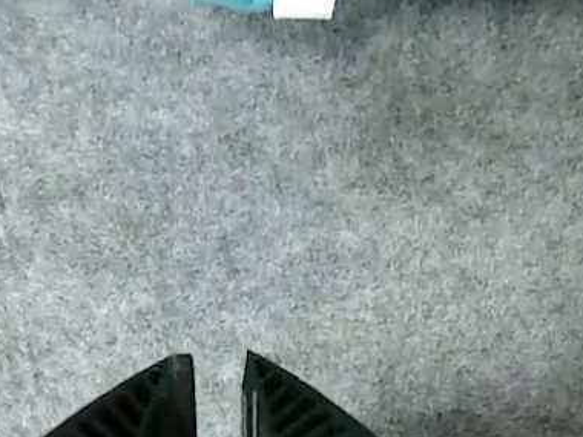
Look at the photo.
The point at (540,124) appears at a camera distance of 19.7 centimetres.
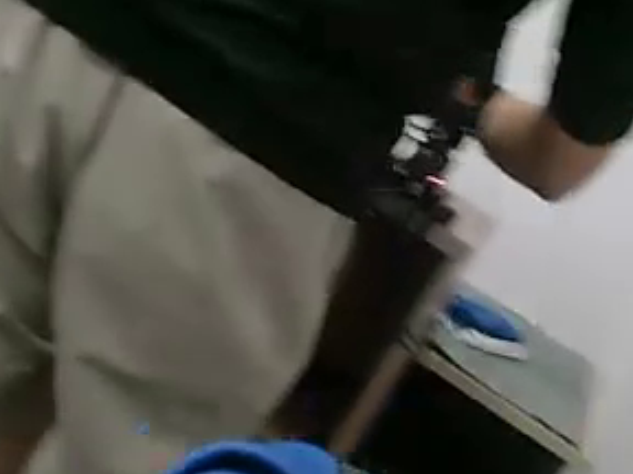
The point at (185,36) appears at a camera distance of 66.9 centimetres.
